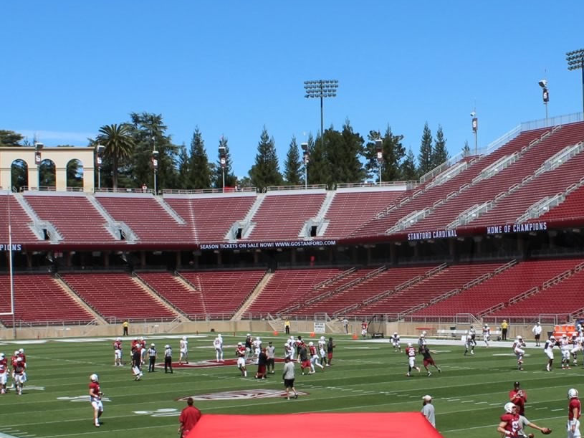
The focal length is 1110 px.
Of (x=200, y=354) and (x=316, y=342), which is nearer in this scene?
(x=316, y=342)

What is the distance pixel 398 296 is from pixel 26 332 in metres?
24.2

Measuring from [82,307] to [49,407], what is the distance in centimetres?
4695

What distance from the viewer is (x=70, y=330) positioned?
7497cm

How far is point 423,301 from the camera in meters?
70.8

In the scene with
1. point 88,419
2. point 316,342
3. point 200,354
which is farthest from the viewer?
point 200,354

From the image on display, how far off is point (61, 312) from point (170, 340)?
1554 centimetres

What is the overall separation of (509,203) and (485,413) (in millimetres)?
50333

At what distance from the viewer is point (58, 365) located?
2015 inches

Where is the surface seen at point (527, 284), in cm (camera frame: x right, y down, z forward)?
(1460, 406, 6780)

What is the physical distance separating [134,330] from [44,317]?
666cm

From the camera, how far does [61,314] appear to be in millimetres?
79130

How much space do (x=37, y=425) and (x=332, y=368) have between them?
16828 millimetres

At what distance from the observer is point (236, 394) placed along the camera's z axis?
3563 cm

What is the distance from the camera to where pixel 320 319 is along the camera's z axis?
73334 millimetres

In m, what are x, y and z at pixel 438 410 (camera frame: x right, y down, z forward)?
(3.99, 5.23, 29.96)

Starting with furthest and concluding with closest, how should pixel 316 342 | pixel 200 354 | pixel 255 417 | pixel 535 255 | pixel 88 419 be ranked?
pixel 535 255
pixel 200 354
pixel 316 342
pixel 88 419
pixel 255 417

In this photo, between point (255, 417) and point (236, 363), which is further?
point (236, 363)

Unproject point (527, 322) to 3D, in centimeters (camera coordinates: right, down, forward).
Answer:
(1292, 573, 5997)

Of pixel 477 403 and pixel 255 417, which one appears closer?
pixel 255 417

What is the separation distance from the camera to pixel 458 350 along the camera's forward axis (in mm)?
52489

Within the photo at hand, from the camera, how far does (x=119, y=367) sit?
49.0 meters

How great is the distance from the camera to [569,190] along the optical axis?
75.1 meters
